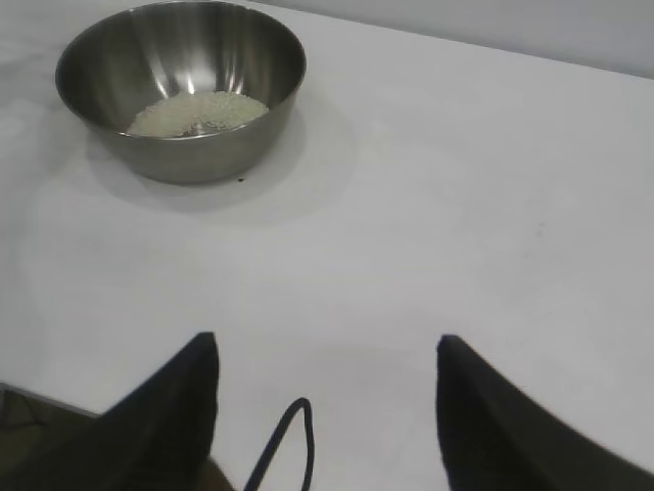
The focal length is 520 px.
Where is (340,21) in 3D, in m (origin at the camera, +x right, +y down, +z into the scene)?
(0.013, -0.272, 0.675)

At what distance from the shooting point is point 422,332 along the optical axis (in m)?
0.38

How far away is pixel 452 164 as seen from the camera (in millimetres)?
500

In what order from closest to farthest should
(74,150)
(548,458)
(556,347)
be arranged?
(548,458)
(556,347)
(74,150)

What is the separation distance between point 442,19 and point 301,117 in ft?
0.91

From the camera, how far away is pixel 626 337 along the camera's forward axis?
0.38m

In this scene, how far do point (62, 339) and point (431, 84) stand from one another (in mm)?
442

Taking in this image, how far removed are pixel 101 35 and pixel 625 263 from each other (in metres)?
0.49

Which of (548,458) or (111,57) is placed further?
(111,57)

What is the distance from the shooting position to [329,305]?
1.279 feet

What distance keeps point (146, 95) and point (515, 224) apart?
0.37 m

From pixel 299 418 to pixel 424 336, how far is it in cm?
10.6

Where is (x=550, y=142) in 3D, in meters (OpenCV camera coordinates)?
(0.219, -0.091, 0.525)

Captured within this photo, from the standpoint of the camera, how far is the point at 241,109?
529 millimetres

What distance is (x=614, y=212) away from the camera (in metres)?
0.47

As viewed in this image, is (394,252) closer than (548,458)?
No

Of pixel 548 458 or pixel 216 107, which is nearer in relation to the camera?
pixel 548 458

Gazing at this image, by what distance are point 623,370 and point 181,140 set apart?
1.170ft

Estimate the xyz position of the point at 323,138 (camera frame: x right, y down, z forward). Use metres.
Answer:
(-0.007, -0.095, 0.518)

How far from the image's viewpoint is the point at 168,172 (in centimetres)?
44.1

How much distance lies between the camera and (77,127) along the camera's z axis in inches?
20.17

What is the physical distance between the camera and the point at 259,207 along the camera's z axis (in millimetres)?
453

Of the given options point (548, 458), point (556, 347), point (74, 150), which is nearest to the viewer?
point (548, 458)
